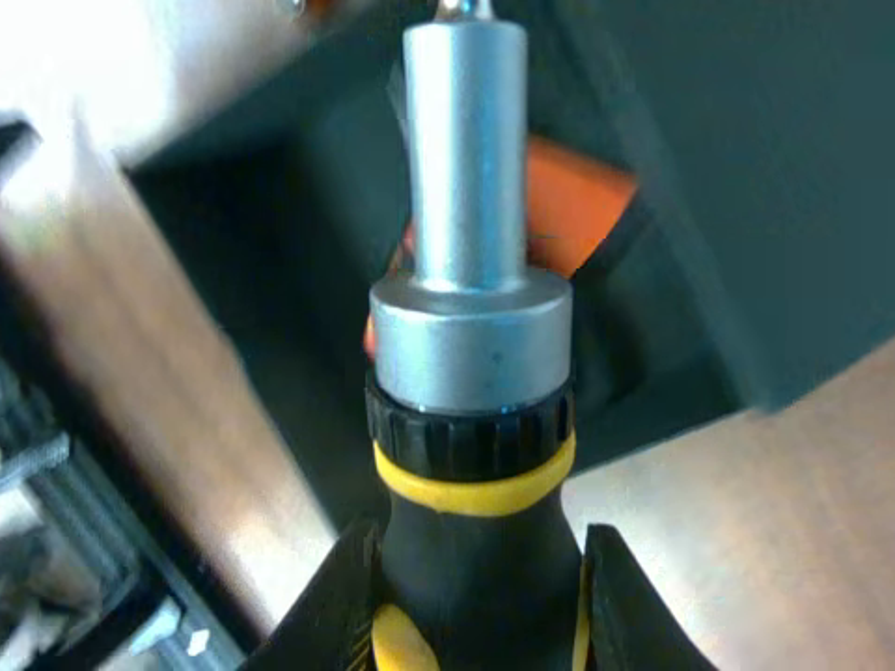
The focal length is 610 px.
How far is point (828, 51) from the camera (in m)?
0.22
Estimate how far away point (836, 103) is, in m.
0.23
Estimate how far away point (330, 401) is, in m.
0.31
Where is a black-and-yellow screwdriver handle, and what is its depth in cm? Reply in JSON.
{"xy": [480, 558], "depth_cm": 7.5}
